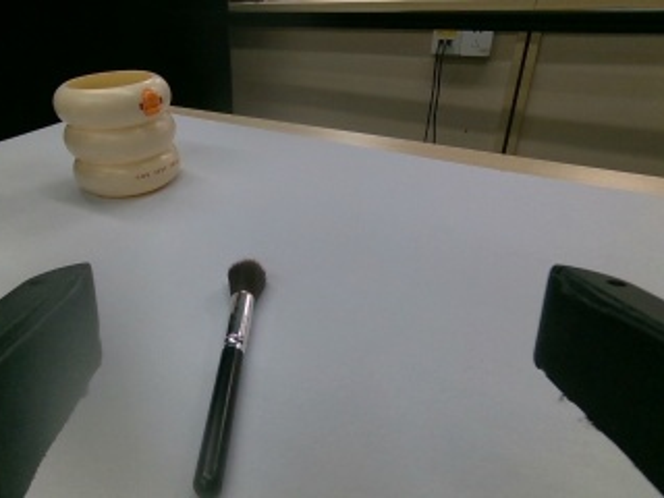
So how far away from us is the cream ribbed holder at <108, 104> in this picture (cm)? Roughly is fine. 37 cm
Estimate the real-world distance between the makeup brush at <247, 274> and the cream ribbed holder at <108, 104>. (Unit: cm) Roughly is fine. 20 cm
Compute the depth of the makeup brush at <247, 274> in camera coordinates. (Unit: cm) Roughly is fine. 28 cm
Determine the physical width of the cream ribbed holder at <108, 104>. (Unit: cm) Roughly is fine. 10 cm
